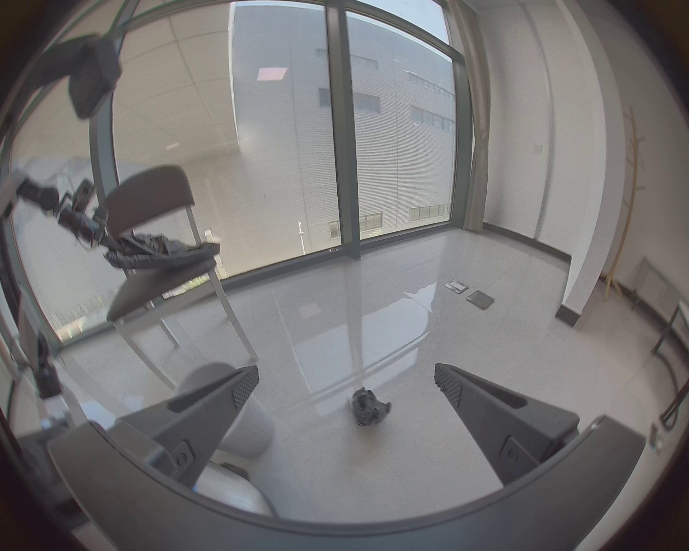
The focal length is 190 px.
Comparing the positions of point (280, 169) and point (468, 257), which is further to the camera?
point (468, 257)

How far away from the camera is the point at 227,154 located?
86.7cm

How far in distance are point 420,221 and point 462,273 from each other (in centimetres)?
89.0

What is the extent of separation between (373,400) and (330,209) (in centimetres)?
124.9

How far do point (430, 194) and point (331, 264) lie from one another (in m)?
1.318

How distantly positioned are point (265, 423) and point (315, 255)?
44.09 inches

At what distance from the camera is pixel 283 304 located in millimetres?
1007

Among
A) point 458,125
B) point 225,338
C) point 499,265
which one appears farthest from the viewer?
point 458,125

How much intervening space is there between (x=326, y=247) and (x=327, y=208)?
305 millimetres

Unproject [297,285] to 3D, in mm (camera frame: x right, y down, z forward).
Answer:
(-294, 61, 1157)

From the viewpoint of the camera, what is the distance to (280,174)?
3.527 ft

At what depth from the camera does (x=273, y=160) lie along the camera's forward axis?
3.322 feet

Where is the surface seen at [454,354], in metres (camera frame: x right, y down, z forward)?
(0.438, 0.314, 0.640)

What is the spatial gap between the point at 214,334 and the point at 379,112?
1853 millimetres

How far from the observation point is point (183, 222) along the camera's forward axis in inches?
35.16

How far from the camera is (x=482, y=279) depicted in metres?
1.063

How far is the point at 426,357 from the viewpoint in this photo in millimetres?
654

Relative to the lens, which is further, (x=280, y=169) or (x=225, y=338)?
(x=280, y=169)

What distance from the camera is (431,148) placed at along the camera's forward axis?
1496 millimetres

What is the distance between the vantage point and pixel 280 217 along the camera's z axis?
47.15 inches

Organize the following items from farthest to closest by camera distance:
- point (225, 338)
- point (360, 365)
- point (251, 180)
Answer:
point (251, 180) → point (225, 338) → point (360, 365)

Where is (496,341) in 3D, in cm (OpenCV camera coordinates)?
(67.2, 28.9, 65.1)

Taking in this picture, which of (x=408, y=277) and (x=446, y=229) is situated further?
(x=446, y=229)
